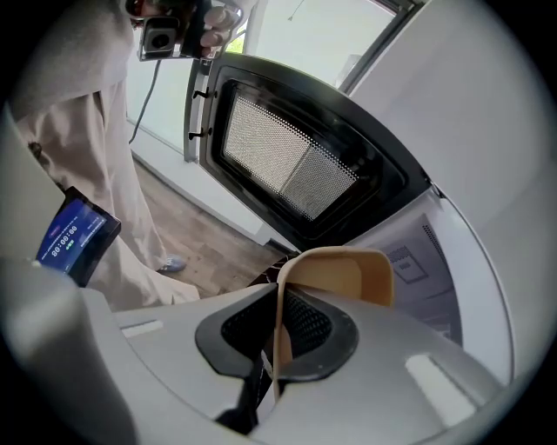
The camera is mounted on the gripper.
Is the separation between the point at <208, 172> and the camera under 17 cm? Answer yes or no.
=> No.
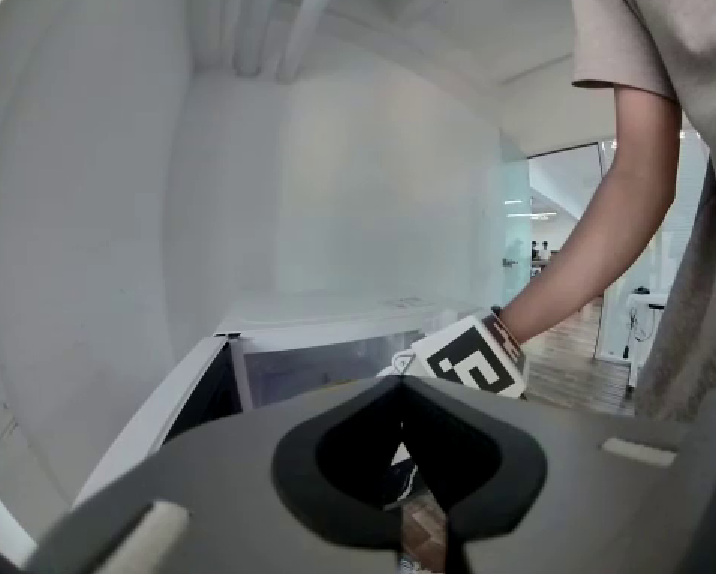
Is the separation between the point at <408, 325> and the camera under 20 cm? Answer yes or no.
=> No.
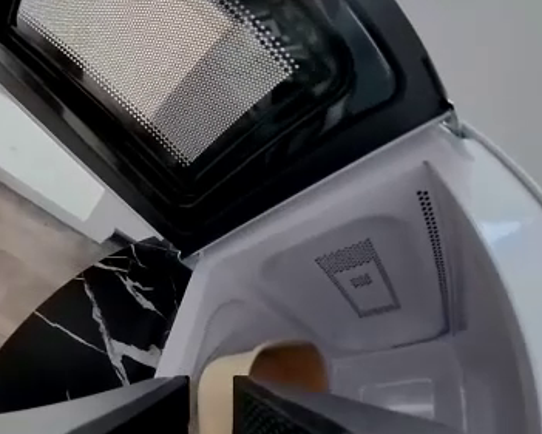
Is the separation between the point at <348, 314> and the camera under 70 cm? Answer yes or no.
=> Yes.
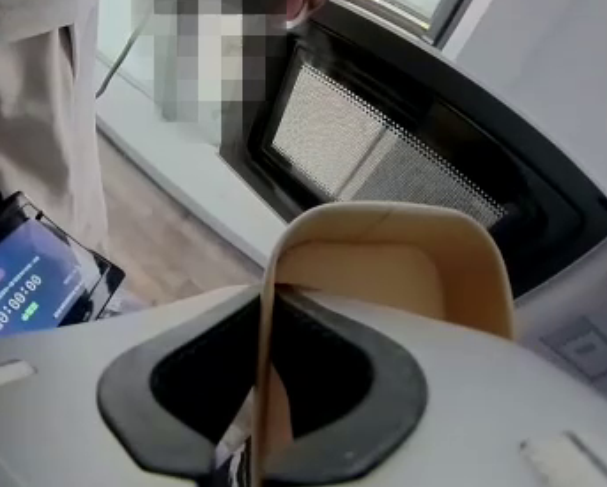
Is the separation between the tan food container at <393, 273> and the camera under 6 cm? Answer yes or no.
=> No.
